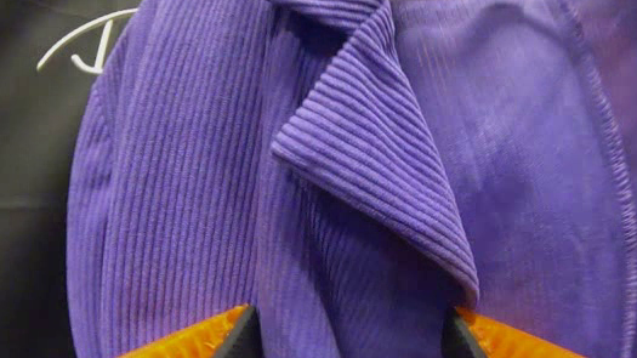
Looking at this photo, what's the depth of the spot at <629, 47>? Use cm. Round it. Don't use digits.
twelve centimetres

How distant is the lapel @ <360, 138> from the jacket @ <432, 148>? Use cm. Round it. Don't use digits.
three centimetres

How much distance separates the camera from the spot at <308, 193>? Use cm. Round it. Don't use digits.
thirteen centimetres

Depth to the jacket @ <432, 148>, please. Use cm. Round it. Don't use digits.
thirteen centimetres

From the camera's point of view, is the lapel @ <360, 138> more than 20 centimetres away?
no

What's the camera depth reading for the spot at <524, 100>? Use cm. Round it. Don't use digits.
thirteen centimetres

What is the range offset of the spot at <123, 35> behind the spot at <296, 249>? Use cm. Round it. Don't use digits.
three centimetres

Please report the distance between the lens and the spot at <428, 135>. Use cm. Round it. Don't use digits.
thirteen centimetres

